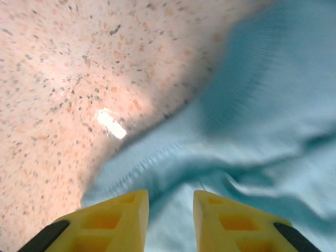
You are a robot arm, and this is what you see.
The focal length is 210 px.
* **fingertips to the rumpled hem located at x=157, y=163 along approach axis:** 48 millimetres
